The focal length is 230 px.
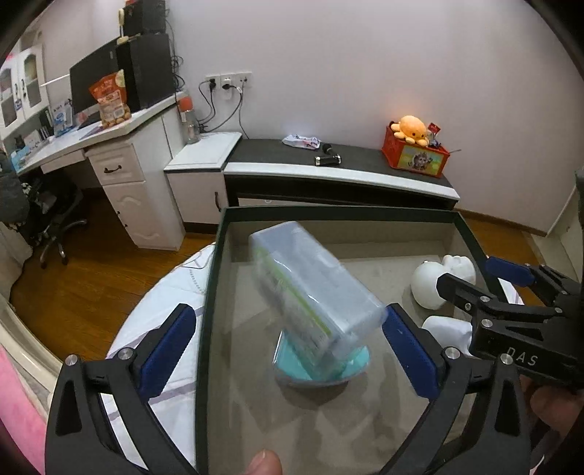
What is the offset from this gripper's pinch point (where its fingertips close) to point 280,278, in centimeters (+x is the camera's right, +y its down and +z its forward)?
(-0.3, -1.5, -1.3)

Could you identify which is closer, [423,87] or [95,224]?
[423,87]

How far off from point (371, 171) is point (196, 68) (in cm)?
104.1

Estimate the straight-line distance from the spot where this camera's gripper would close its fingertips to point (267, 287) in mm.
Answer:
13

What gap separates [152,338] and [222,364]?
0.100 metres

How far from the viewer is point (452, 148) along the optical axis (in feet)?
3.423

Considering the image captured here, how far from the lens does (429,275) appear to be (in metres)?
0.181

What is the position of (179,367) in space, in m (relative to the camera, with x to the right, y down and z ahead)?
(-0.092, 0.109, 0.155)

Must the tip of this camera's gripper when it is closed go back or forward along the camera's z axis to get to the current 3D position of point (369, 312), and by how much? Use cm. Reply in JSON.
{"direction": "back", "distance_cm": 3.7}

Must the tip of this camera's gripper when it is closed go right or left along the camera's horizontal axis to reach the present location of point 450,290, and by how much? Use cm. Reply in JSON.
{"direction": "right", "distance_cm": 11.6}

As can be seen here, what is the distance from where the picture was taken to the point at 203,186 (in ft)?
3.205

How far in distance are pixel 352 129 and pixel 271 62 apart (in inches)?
21.92

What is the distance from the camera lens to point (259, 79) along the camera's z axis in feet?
2.986

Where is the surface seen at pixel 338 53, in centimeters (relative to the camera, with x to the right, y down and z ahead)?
(24.7, -89.0, 77.8)

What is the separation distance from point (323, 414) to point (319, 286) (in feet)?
0.391

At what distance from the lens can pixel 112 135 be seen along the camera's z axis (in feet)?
1.941

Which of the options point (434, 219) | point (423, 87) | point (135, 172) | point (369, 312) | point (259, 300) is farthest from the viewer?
point (423, 87)

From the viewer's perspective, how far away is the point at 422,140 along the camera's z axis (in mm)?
864

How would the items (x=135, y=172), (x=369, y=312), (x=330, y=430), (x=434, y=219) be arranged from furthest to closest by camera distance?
(x=135, y=172) → (x=434, y=219) → (x=330, y=430) → (x=369, y=312)

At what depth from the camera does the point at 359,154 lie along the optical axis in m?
1.065

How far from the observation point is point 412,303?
20.1 centimetres

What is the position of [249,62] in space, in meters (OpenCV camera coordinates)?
(-0.181, -0.874, 0.839)

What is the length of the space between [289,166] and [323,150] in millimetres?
236

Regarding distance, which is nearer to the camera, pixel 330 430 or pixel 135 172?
pixel 330 430

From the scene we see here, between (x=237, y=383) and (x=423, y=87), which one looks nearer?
(x=237, y=383)

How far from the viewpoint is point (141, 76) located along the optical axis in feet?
2.001

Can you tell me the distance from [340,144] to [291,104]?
0.346 m
